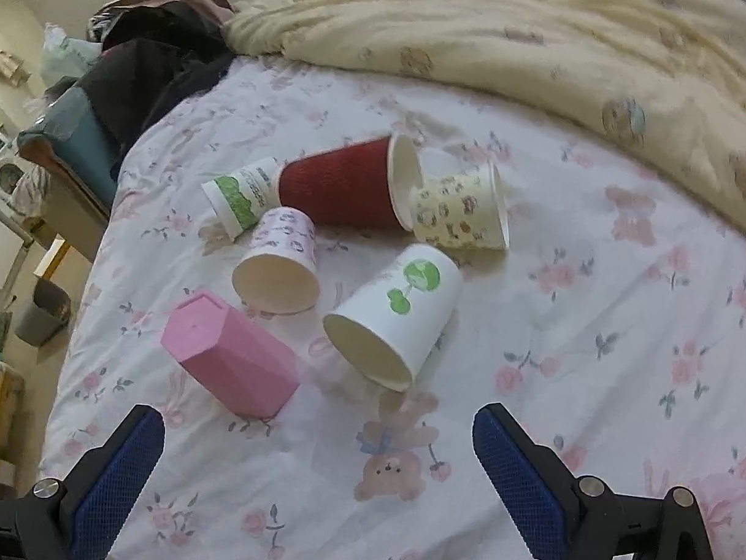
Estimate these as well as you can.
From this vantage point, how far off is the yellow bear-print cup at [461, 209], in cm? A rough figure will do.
26 centimeters
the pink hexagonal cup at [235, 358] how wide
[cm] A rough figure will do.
5 centimeters
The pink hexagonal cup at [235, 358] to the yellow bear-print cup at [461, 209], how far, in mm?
187 millimeters
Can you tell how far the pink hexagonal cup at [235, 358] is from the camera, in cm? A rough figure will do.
23 centimeters
